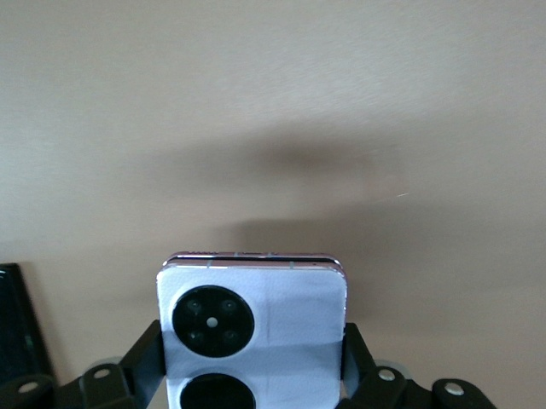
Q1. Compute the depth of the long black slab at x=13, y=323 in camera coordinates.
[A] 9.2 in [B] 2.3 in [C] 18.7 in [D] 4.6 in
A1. [A]

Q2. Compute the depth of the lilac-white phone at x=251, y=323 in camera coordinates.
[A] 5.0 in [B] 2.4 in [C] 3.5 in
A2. [A]

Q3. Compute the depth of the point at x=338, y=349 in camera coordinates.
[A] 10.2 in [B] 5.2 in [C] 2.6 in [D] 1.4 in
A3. [B]

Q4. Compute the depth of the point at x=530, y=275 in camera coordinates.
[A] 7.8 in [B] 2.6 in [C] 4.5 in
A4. [A]

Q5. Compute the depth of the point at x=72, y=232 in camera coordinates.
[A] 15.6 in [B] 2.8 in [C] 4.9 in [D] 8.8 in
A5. [D]

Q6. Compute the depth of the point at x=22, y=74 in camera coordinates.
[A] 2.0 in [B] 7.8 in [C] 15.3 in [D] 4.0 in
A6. [B]

